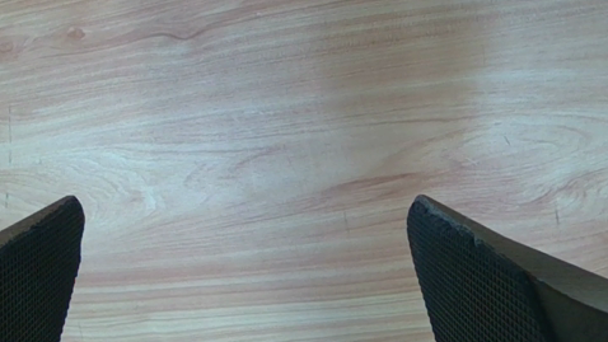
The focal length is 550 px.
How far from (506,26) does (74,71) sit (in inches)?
8.16

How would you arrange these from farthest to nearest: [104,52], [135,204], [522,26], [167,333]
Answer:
[167,333], [135,204], [104,52], [522,26]

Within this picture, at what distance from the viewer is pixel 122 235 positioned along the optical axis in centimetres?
29.8

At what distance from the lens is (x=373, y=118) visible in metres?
0.253

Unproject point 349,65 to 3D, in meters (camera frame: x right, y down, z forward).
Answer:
(0.020, -0.048, 0.247)

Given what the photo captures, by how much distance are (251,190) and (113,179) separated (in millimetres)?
77

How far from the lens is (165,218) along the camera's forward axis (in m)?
0.289

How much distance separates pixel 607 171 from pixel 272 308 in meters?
0.169

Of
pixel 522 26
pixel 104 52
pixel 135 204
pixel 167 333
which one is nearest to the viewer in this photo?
pixel 522 26

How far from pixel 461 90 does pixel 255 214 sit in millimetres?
114

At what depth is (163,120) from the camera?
272 mm

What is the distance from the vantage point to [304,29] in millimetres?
246

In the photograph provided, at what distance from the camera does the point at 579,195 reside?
0.810 ft

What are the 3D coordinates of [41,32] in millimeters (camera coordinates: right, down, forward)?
(-137, -72, 270)

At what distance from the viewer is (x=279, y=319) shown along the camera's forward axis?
0.967 feet

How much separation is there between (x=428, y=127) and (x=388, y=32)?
0.151ft

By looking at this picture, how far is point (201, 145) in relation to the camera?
10.73 inches

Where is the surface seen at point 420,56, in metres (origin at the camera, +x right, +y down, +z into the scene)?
(0.050, -0.050, 0.240)

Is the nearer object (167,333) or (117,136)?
(117,136)

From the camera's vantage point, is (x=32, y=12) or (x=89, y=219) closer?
(x=32, y=12)

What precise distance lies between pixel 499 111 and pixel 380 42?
5.8 centimetres

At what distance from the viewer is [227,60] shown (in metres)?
0.256

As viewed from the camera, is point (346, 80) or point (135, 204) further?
point (135, 204)
